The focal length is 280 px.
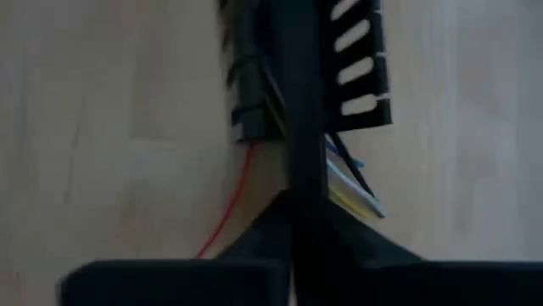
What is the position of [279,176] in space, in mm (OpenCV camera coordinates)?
(2, 11, 137)

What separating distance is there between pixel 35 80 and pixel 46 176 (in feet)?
0.14

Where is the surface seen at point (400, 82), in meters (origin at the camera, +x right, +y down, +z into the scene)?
(0.072, -0.041, 0.157)

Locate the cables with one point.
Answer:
(352, 184)

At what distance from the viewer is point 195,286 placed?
37mm

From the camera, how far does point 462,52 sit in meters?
0.17

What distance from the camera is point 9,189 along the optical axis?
112 mm

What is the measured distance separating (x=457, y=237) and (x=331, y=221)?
0.396ft

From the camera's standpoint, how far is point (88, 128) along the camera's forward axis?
120 millimetres

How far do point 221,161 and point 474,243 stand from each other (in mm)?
151

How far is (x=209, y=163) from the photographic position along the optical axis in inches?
5.13

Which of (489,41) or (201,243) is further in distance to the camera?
(489,41)

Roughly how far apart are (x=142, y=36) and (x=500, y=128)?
210 millimetres

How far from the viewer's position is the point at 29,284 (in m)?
0.11

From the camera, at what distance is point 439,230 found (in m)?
0.15

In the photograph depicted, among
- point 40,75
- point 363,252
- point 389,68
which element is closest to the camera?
point 363,252

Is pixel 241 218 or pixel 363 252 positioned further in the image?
pixel 241 218

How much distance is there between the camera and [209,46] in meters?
0.14
